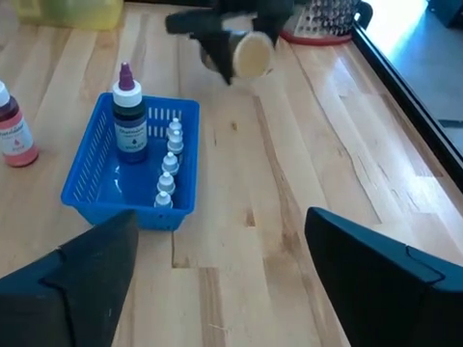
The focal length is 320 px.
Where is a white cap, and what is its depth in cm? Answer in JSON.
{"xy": [166, 186], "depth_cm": 29.9}
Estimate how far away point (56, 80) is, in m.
0.46
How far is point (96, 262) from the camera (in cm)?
7.2
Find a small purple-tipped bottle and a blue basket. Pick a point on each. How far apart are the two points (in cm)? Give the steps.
Small purple-tipped bottle: pixel (129, 107), depth ≈ 30.4 cm
Blue basket: pixel (110, 186), depth ≈ 34.3 cm
Offset across the image ≈ 8.3 cm
Depth offset = 34.3 - 30.4 = 3.9 cm
Straight-line distance = √(offset across the image² + depth offset²) = √(8.3² + 3.9²) = 9.2 cm
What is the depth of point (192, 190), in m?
0.28
